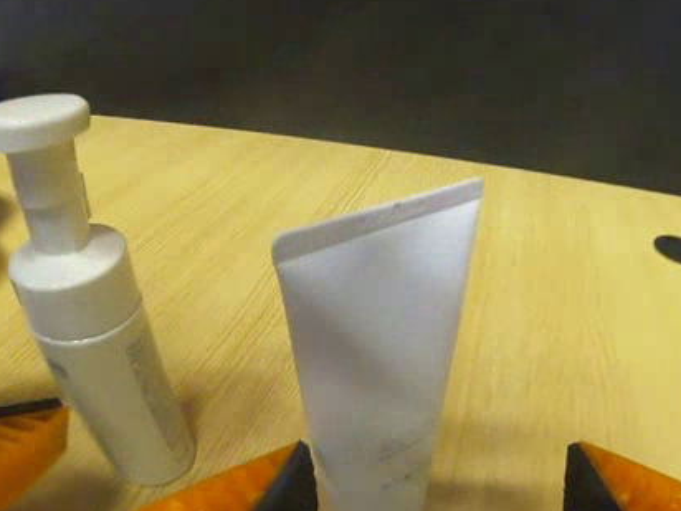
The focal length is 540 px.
Identify whichever of the spot at pixel (252, 17) and the spot at pixel (25, 25) lies farther from the camera.
the spot at pixel (25, 25)
Who is nearer to the camera, the spot at pixel (334, 57) or the spot at pixel (152, 367)?
the spot at pixel (152, 367)
Along the viewing direction, how far away is the spot at pixel (154, 429)?
19.0cm
How far from the camera would you say the spot at pixel (136, 435) is?
18.5cm
